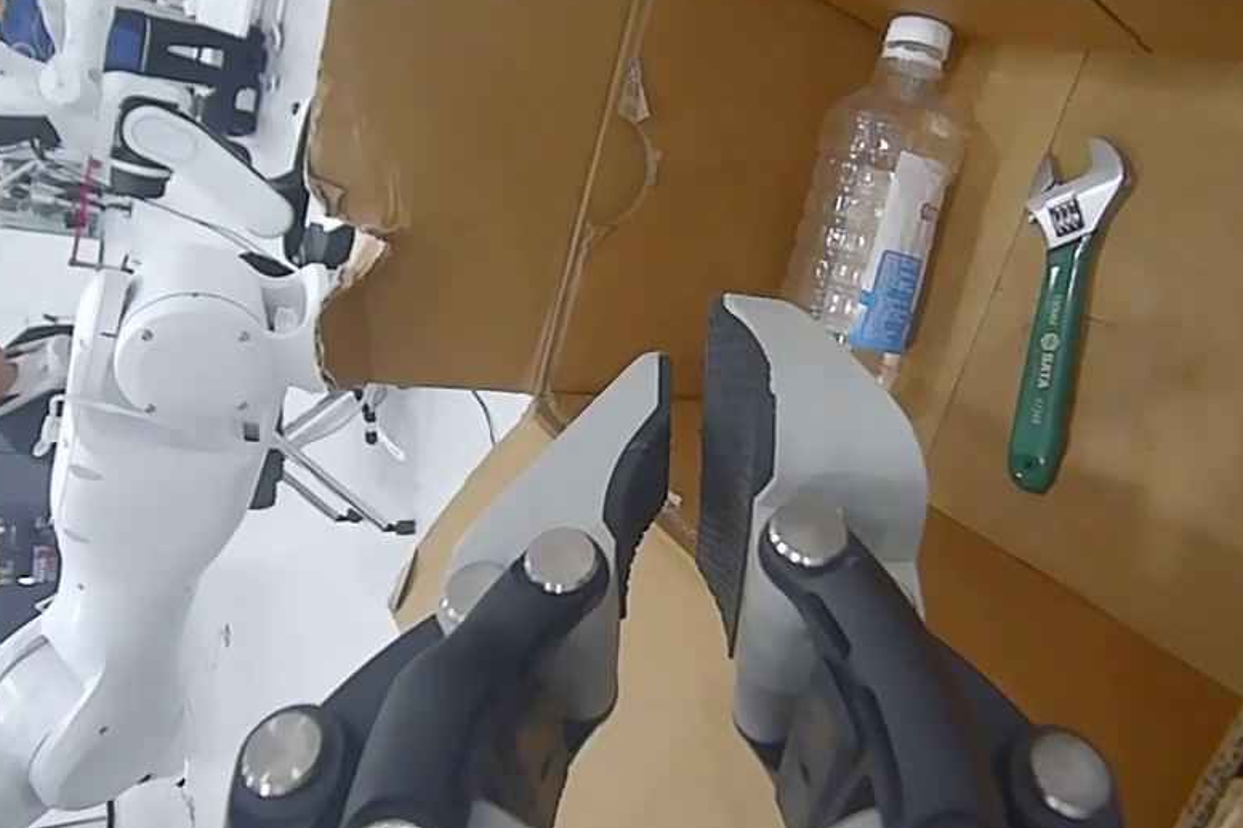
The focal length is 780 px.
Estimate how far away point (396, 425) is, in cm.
252.6
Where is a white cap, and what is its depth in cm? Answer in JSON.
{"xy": [917, 36], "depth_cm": 36.6}
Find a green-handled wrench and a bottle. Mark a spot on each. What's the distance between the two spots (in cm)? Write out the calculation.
Green-handled wrench: at (1066, 212), depth ≈ 33.4 cm
Bottle: at (894, 141), depth ≈ 36.6 cm
Offset across the image ≈ 7.9 cm
Depth offset = 36.6 − 33.4 = 3.2 cm
Distance = √(offset across the image² + depth offset²) = √(7.9² + 3.2²) = 8.5 cm
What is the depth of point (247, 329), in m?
0.420
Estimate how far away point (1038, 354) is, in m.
0.340
